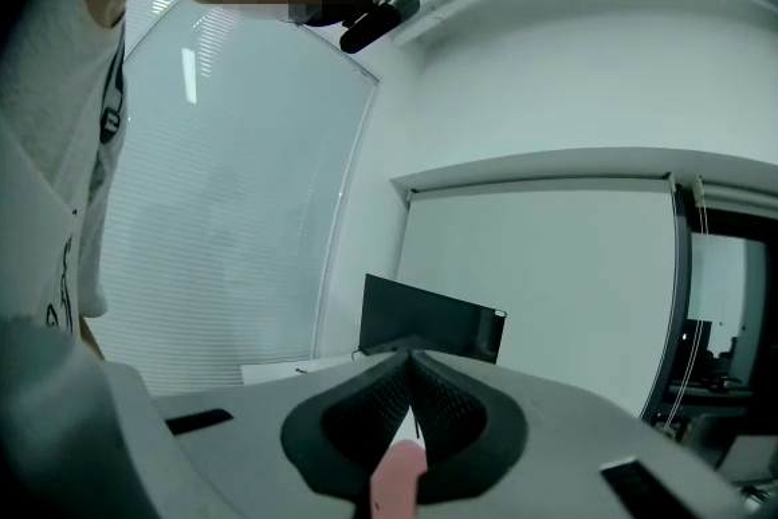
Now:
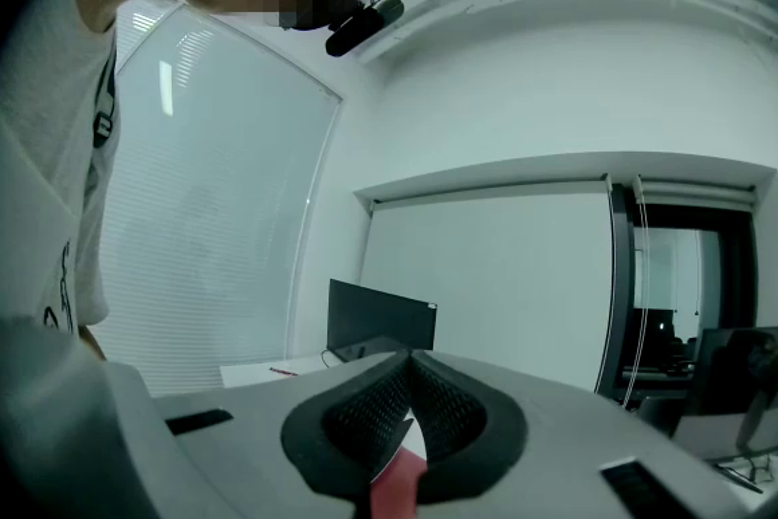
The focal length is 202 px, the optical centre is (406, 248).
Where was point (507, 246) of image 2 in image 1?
[567, 244]
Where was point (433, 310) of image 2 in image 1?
[501, 316]
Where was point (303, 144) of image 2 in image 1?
[337, 126]
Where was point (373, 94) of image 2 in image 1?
[409, 78]
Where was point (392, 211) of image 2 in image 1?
[432, 201]
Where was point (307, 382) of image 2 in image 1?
on the gripper
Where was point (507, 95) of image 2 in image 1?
[563, 81]
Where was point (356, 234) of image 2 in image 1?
[391, 225]
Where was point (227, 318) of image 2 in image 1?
[251, 314]
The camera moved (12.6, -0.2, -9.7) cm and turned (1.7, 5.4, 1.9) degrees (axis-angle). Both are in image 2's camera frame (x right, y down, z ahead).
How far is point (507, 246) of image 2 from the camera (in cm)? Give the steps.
In image 1: (567, 244)
Lens distortion: too large to triangulate
Depth ≈ 84.1 cm
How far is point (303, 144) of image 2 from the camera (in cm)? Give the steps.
In image 1: (337, 126)
Lens distortion: too large to triangulate
Depth ≈ 107.0 cm
